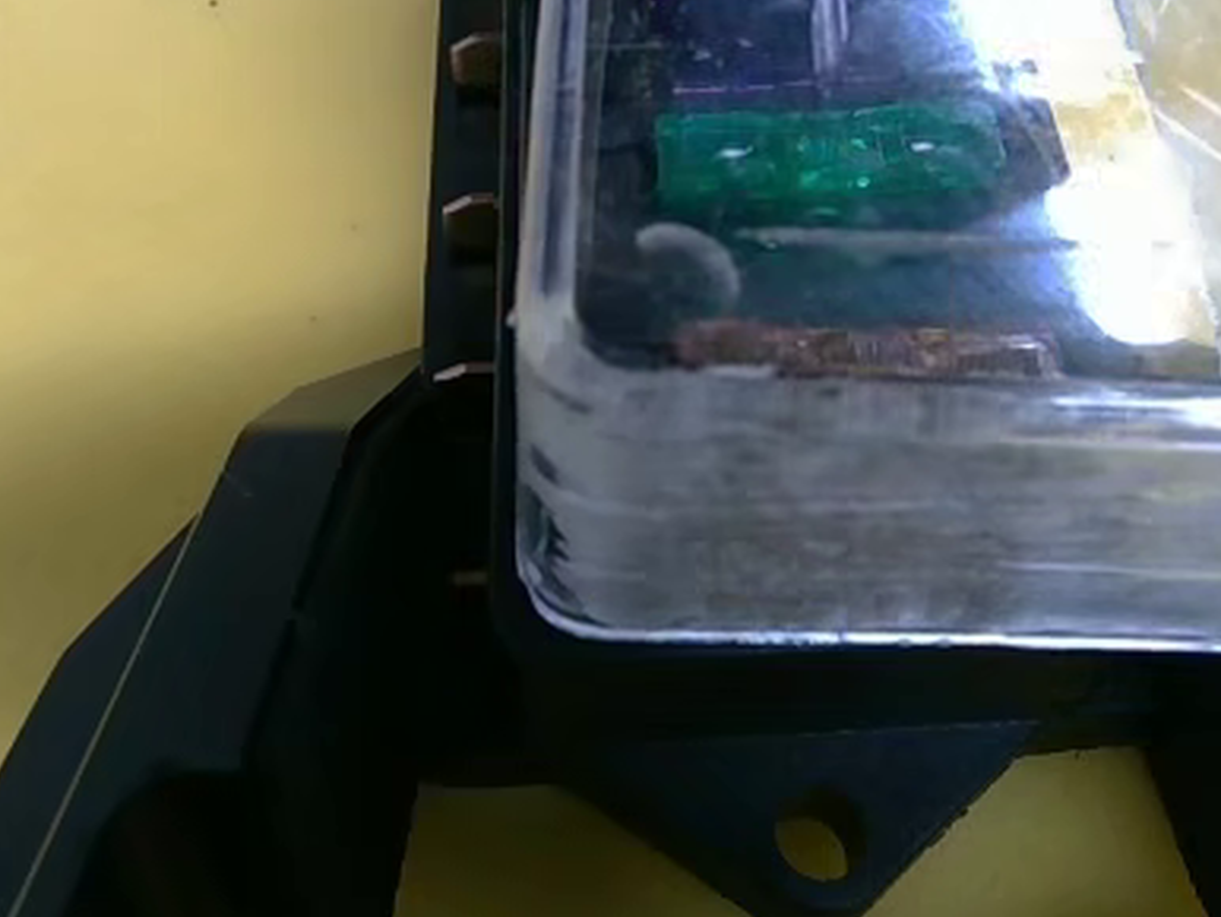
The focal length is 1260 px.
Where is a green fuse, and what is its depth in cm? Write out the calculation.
Pixel: (909, 162)
Endpoints: (658, 171), (1002, 159)
Size in pixels = sqrt((1002 - 658)^2 + (171 - 159)^2) = 344 px
True size: about 1.7 cm
Distance from the camera = focal length * true size / size in pixels = 1260 * 1.7 / 344 = 6.2 cm
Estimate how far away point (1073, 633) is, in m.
0.065
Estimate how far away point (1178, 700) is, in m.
0.076
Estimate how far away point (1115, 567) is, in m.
0.060
